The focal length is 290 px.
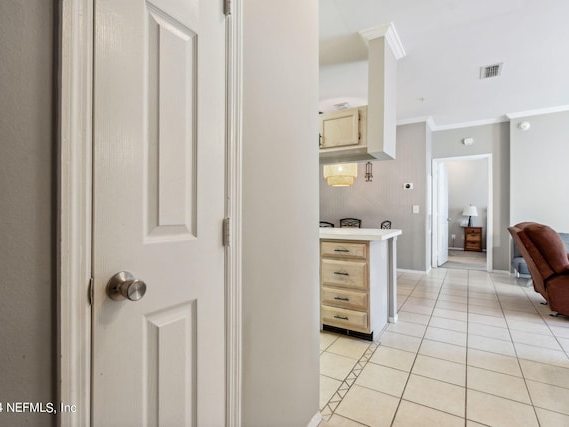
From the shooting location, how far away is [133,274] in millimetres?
672

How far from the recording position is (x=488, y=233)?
5.21 m

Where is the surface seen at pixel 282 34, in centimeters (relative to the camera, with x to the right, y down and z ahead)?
(-1, -74, 119)

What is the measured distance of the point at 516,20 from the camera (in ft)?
8.15

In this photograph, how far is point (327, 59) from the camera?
319 cm

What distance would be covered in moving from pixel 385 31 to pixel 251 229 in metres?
2.56

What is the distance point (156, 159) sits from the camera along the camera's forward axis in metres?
0.73

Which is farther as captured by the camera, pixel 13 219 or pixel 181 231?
pixel 181 231

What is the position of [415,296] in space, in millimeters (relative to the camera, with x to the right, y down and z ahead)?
(1718, 1088, 3750)

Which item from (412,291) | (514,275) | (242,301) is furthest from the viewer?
(514,275)

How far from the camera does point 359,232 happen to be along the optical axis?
262cm

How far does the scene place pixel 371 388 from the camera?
1.81 m

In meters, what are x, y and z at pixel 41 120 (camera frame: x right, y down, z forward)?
(-0.45, -0.17, 0.54)

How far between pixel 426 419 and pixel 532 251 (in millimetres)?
2573

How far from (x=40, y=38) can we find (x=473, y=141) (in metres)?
6.26

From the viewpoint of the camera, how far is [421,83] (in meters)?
3.74

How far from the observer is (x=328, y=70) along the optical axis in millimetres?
3433

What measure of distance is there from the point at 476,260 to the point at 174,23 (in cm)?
770

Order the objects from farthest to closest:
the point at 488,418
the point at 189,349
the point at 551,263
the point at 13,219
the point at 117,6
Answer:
the point at 551,263
the point at 488,418
the point at 189,349
the point at 117,6
the point at 13,219

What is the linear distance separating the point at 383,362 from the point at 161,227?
2.04 metres

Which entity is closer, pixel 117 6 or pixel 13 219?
pixel 13 219

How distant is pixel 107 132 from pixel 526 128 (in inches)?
243
